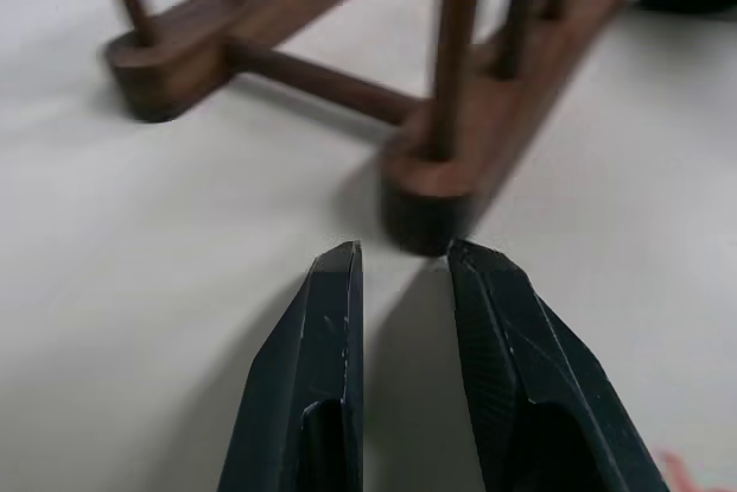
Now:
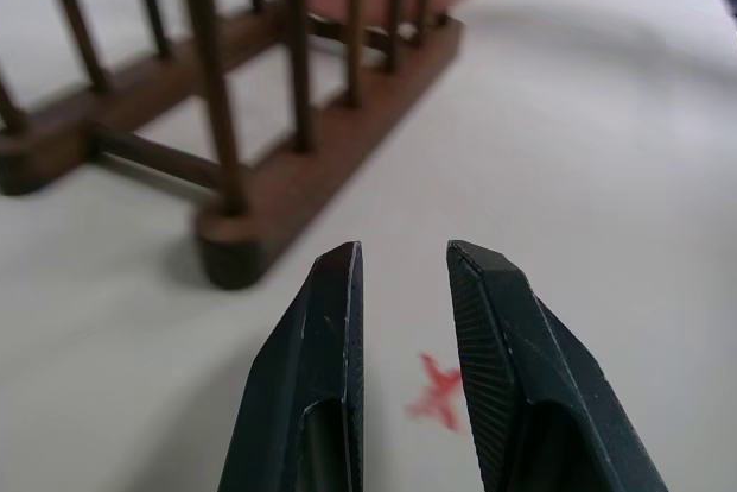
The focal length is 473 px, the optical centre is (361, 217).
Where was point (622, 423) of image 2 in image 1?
on the gripper
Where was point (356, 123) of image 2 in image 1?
[554, 44]
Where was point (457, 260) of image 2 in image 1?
on the gripper
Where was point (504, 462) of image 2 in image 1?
on the gripper
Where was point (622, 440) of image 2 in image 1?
on the gripper
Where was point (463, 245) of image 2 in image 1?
on the gripper
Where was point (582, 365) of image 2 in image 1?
on the gripper
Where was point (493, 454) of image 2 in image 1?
on the gripper
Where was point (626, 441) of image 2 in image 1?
on the gripper
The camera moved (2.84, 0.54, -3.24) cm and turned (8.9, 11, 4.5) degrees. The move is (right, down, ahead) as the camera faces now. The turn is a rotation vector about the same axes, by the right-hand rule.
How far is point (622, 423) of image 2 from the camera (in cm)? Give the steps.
Match in image 1: it moves with the camera, so can't triangulate
Estimated depth ≈ 5.9 cm
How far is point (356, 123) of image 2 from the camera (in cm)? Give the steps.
Match in image 1: (554, 44)
Lens distortion: small
Corrected for the turn = (554, 44) rotated by (-8.9, -11, -4.5) degrees = (439, 121)
Parallax in x = 439 - 356 = 83 px
Pixels from centre = 439 - 361 = 78 px
Depth = (focal length * move right - pixels from centre * move ahead) / parallax = (473 * 2.84 - 78 * (-3.24)) / 83 = (1343.32 - (-252.72)) / 83 = 1596.04 / 83 = 19.2 cm
